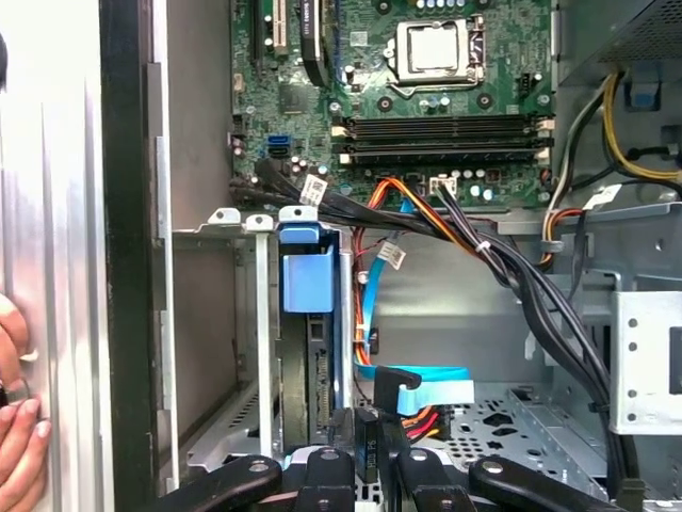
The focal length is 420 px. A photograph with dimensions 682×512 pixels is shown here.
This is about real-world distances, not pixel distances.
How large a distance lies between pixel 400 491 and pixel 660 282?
172mm

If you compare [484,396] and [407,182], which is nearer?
[407,182]

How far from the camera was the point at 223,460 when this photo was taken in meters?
0.206

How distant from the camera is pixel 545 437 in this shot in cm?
25.1

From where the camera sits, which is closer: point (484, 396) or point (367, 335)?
point (367, 335)

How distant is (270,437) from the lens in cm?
19.8

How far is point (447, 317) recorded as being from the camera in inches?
13.49

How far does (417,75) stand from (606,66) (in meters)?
0.130

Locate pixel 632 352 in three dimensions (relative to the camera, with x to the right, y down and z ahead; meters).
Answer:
(0.122, 0.038, 0.175)

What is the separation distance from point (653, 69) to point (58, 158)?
47.6 cm

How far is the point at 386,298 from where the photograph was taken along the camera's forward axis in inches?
13.63

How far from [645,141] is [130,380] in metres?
0.379

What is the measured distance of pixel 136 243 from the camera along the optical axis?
17.8 cm

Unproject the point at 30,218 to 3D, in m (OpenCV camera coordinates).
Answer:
(-0.274, -0.038, 0.367)

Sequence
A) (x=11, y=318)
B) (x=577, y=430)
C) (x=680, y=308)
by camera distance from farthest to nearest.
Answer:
1. (x=11, y=318)
2. (x=577, y=430)
3. (x=680, y=308)

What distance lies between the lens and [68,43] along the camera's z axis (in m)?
0.360

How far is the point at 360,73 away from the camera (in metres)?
0.324
